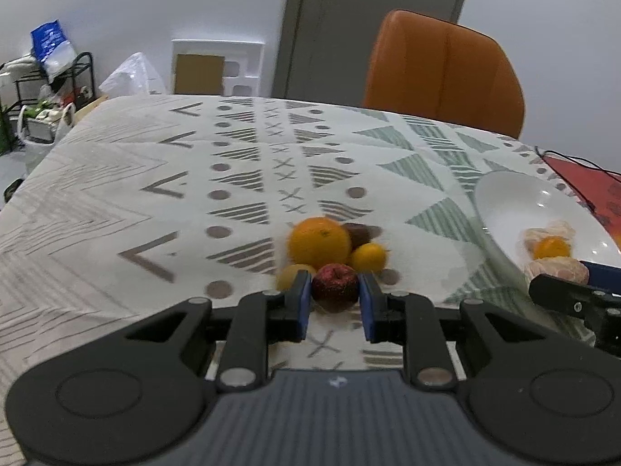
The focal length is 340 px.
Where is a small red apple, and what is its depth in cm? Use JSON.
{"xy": [334, 287], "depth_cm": 13.5}
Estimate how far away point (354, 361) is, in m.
0.189
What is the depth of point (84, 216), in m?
0.221
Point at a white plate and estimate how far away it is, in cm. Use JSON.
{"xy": [510, 202], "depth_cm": 34.5}
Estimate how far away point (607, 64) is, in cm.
73.9
